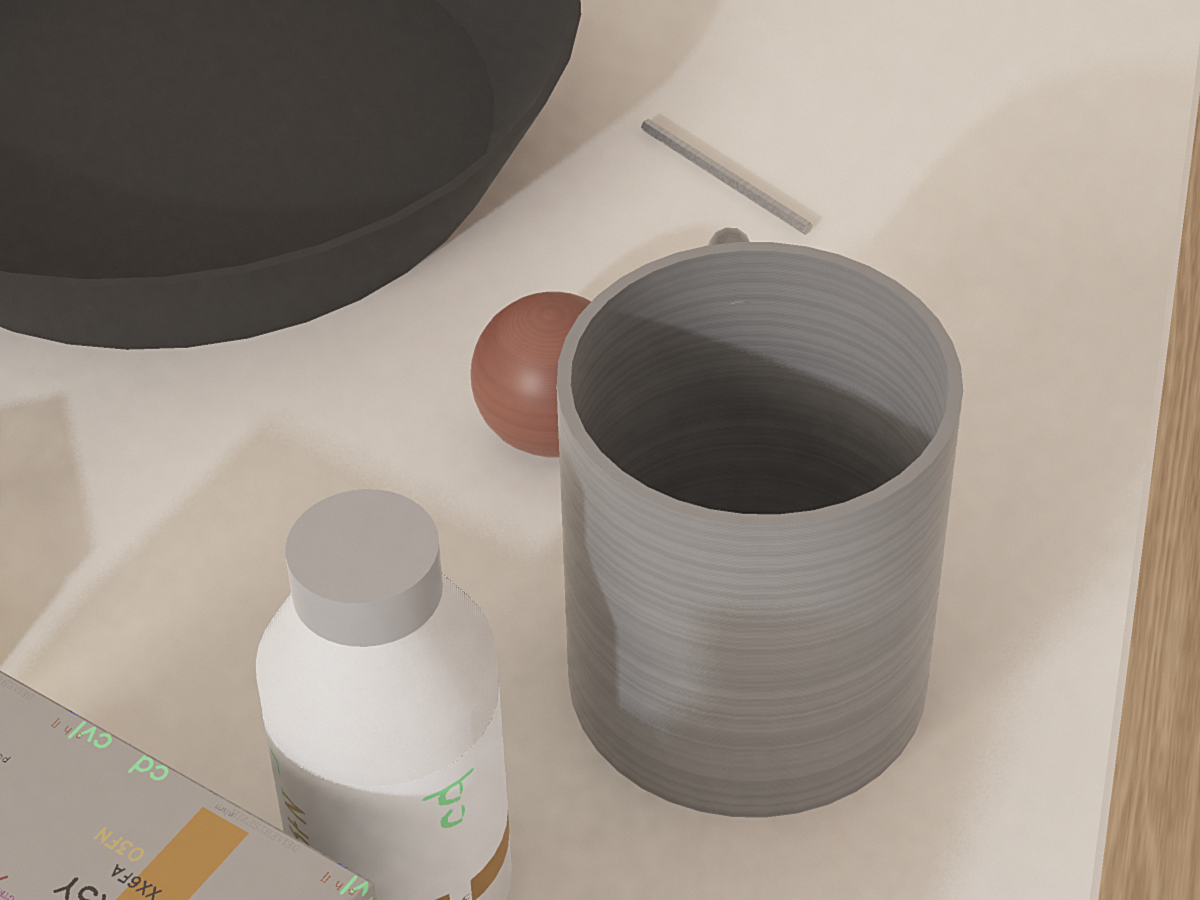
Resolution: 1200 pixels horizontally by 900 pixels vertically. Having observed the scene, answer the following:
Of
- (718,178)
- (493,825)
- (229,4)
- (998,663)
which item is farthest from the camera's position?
(229,4)

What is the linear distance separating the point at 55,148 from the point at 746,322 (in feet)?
0.860

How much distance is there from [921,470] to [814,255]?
0.228ft

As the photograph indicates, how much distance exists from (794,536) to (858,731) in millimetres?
75

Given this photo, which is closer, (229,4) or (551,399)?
(551,399)

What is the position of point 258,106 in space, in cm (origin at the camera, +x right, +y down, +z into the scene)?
(-10.3, -10.3, 76.8)

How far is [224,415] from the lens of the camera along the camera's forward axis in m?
0.682

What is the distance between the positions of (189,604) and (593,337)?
0.139m

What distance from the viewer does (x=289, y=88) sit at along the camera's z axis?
30.46 inches

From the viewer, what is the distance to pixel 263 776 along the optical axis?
599mm

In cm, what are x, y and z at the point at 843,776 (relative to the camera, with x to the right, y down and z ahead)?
(5.6, 7.5, 58.5)

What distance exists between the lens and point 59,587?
2.102ft

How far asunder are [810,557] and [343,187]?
0.265 m

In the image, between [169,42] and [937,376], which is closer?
[937,376]

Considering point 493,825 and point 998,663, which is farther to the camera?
point 998,663

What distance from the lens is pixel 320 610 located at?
493 millimetres

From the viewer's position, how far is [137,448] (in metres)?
0.674

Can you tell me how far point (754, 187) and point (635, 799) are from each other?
8.57 inches

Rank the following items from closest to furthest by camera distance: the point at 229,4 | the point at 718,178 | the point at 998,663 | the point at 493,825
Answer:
the point at 493,825 → the point at 998,663 → the point at 718,178 → the point at 229,4

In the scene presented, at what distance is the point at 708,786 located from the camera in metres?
0.582

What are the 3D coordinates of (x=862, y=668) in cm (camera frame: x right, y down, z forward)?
(5.7, 4.8, 55.9)

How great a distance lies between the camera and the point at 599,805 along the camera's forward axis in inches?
23.28

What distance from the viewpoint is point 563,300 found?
2.133 ft
